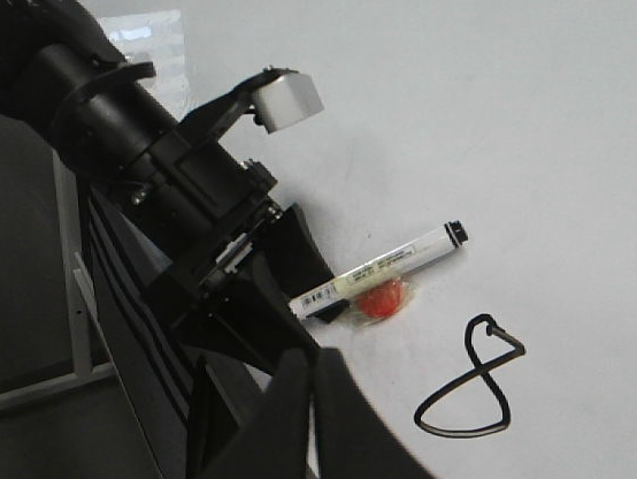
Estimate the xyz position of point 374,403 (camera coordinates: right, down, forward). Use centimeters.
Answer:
(3.1, 9.1, 31.6)

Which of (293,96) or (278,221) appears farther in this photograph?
(278,221)

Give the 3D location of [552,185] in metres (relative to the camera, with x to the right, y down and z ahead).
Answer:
(0.126, -0.029, 0.306)

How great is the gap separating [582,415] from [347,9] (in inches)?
13.58

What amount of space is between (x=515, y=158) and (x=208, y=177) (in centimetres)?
17.4

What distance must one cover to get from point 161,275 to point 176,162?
0.058m

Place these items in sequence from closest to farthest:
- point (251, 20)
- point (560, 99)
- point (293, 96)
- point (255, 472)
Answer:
point (255, 472), point (293, 96), point (560, 99), point (251, 20)

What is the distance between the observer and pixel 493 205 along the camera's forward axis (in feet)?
1.054

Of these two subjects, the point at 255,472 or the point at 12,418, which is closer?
the point at 255,472

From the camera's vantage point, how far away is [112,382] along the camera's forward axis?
4.313ft

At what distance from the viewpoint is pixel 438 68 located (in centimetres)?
38.1

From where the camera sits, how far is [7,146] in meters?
0.930

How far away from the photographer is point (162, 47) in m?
0.609

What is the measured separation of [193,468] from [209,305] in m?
0.390

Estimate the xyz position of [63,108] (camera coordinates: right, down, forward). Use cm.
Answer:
(-12.6, -6.5, 27.9)

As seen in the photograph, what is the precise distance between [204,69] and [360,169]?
0.241 meters

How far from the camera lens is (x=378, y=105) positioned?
401 mm

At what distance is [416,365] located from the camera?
31.1cm

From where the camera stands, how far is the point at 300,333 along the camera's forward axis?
0.281 metres

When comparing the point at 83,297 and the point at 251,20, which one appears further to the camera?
the point at 83,297

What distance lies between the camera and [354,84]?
0.422 meters

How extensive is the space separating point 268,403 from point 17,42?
0.262 m

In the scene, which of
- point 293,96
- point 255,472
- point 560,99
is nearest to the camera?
point 255,472
